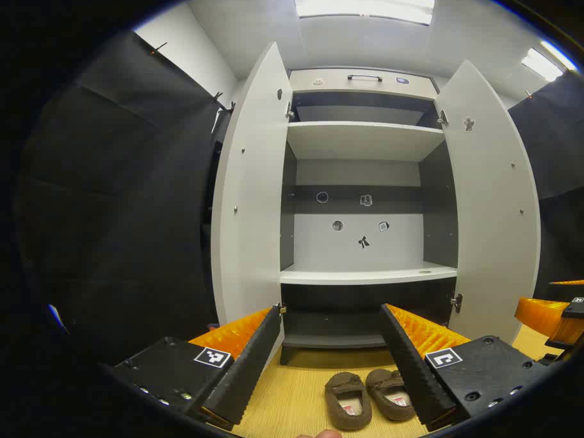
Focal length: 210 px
I want to know how far the surface at (476, 219) is from the camera. Roughly is fine. Reply in plain English.
The distance between the lens and the surface at (476, 219) is 0.32 metres.

I'd like the distance from the camera to the surface at (470, 282). Roughly is fine. Reply in plain English.
The camera is separated from the surface at (470, 282) by 0.32 metres.

What is the distance between the camera and the surface at (462, 106)? Roughly is fine. Reply in plain English.
The surface at (462, 106) sits 0.31 metres from the camera.

the depth at the surface at (494, 296)? Roughly is fine. Reply in plain English.
The surface at (494, 296) has a depth from the camera of 0.23 metres.

How far from the camera would you say the surface at (470, 132) is? Roughly is fine. Reply in plain English.
The camera sees the surface at (470, 132) at a depth of 0.31 metres.

farther from camera: the surface at (286, 248) than the surface at (280, 116)?
yes

Please compute the straight-line distance between the surface at (286, 248) and the surface at (494, 296). Roughly is fine. Reply in plain English.
The distance of the surface at (286, 248) from the surface at (494, 296) is about 0.58 metres.

